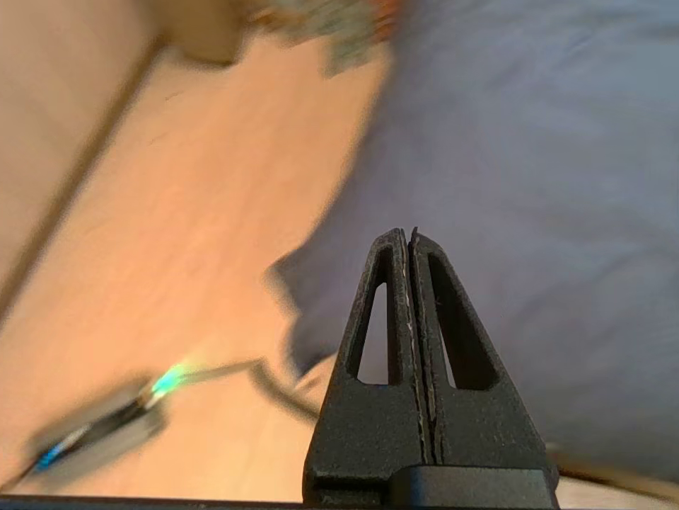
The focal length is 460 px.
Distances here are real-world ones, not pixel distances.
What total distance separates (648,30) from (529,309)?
325 millimetres

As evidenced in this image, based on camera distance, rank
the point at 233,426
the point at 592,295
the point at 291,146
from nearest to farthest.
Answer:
the point at 592,295 → the point at 233,426 → the point at 291,146

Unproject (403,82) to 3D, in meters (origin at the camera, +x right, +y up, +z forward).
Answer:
(0.066, 0.178, 0.476)

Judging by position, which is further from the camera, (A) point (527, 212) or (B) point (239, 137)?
(B) point (239, 137)

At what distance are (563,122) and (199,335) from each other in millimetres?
854

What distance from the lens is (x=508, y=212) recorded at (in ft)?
1.299

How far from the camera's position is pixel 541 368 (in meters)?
0.396

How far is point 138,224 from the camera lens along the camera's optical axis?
45.04 inches

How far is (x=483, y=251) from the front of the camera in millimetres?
391

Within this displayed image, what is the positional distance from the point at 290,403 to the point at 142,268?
0.471 meters

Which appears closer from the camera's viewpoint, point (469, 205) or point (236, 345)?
point (469, 205)

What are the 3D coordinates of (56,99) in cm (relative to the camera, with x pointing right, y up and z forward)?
(-59.9, 33.0, 101.2)

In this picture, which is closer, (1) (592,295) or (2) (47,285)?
(1) (592,295)

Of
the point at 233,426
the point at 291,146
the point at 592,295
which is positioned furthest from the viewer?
the point at 291,146

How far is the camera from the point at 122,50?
114.5 centimetres

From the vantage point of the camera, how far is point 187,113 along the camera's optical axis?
1.277 meters

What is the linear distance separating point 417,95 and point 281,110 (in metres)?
0.882

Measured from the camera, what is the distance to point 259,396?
3.191 ft

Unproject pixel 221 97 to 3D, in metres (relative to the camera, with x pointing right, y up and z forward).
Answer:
(-0.326, 0.435, 1.298)

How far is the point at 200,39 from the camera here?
4.042ft

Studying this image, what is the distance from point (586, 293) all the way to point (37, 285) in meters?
1.147

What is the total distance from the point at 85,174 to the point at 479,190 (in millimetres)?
1066

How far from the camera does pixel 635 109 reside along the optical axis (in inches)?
16.68
